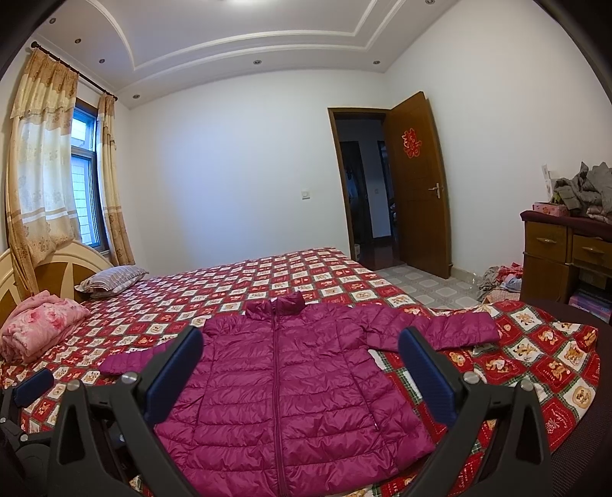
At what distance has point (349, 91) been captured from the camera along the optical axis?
2.166 m

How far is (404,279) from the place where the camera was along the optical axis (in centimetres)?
230.8

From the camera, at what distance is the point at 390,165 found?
8.403ft

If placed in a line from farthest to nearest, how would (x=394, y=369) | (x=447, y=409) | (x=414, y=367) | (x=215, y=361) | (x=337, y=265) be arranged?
(x=337, y=265) > (x=215, y=361) > (x=394, y=369) > (x=414, y=367) > (x=447, y=409)

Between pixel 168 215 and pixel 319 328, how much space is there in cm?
222.3

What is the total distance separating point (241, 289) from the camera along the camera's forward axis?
98.2 cm

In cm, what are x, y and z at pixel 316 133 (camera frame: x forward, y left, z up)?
(222.8, -17.2, 134.6)

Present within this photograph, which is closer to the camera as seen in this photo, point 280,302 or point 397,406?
point 397,406

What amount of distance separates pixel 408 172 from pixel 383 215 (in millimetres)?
1845

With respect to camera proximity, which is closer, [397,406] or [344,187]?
[397,406]

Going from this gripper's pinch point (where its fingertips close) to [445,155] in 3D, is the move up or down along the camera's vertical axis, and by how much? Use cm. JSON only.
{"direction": "up", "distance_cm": 101.4}

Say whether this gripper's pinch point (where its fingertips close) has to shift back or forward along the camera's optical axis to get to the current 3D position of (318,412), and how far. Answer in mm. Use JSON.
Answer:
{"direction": "forward", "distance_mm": 173}

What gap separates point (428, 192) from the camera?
202.5 centimetres

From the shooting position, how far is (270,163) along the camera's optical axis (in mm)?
2220

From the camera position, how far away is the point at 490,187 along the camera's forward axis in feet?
4.260

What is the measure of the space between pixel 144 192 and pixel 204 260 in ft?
3.399

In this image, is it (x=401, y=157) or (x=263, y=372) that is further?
(x=401, y=157)

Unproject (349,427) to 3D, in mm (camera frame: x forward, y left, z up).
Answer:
(270, -70, -238)

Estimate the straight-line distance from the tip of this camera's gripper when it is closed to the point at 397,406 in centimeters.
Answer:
27.5

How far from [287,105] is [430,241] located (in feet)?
6.845

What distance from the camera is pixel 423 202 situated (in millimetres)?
2151

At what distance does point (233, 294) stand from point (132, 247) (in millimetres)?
1777

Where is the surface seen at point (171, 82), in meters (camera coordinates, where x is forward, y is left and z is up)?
(1.666, 1.382, 1.914)

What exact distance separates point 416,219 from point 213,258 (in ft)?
7.287

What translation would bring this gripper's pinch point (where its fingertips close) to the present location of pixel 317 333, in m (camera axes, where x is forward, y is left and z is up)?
(0.391, -0.037, -0.129)

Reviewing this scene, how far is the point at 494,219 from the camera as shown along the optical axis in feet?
4.398

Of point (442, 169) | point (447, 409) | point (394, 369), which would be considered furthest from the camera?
point (442, 169)
